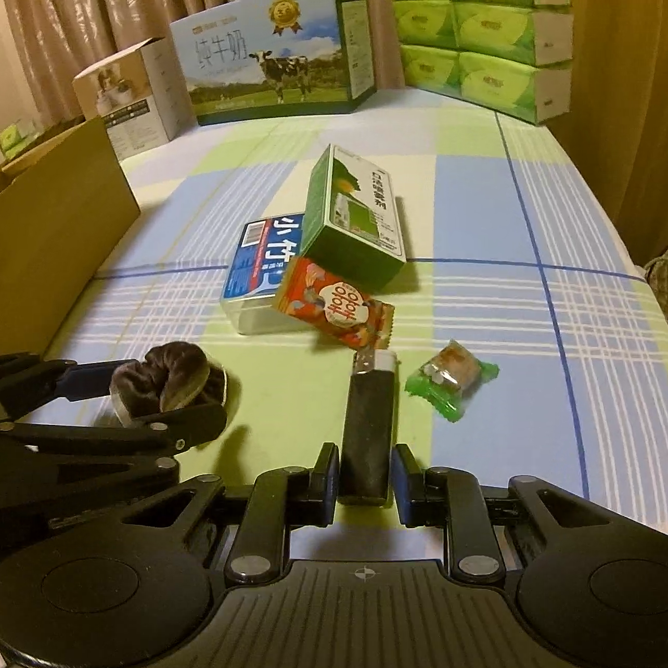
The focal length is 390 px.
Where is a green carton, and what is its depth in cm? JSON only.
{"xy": [352, 233], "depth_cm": 21.1}
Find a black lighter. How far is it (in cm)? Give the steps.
Pixel: (369, 414)
Edge pixels: (344, 424), (392, 428)
Span in the image = sqrt((392 - 344)^2 + (428 - 424)^2) = 48 px
Real span: about 1.9 cm
Depth = focal length * real span / span in the image = 390 * 1.9 / 48 = 15.4 cm
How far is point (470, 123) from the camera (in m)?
0.408
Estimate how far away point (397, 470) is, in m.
0.120
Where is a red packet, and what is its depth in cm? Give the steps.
Pixel: (311, 294)
Edge pixels: (282, 278), (389, 334)
Span in the image = sqrt((389 - 282)^2 + (334 - 278)^2) = 121 px
Real span: about 6.8 cm
Depth = focal length * real span / span in the image = 390 * 6.8 / 121 = 21.9 cm
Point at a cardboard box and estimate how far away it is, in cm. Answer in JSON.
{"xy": [251, 57], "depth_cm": 40.5}
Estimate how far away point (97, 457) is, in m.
0.099
